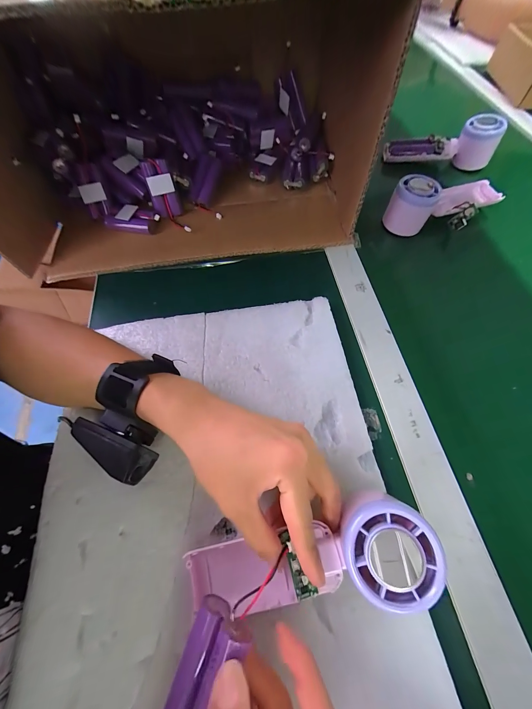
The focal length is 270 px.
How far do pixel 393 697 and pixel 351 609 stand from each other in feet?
0.150

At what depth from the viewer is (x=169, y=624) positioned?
190mm

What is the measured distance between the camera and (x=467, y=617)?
0.201m

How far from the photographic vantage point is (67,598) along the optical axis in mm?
194

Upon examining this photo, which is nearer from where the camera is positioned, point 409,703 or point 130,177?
point 409,703

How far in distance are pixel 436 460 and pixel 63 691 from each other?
0.317 m

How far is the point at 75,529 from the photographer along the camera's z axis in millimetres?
213

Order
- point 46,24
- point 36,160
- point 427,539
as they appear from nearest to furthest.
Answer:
point 427,539 → point 46,24 → point 36,160

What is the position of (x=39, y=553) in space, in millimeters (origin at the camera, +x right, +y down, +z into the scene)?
(-174, 153, 208)

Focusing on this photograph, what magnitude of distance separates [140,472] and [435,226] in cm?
47.7

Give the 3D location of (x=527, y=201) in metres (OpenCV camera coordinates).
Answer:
(0.524, -0.308, 0.543)

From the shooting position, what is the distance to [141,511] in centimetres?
21.9

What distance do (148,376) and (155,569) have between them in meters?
0.145

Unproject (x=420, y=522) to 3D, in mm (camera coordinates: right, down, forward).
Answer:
(93, 101, 163)

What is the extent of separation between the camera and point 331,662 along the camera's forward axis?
179 mm

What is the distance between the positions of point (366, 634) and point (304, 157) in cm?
54.1

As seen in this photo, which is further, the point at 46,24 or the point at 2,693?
the point at 46,24

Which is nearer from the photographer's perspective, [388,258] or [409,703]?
[409,703]

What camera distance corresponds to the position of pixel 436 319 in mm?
480

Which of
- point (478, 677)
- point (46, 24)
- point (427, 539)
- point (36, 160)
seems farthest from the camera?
point (36, 160)

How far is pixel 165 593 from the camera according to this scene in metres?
0.198

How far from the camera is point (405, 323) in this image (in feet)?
1.593

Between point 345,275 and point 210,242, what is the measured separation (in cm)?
18.2
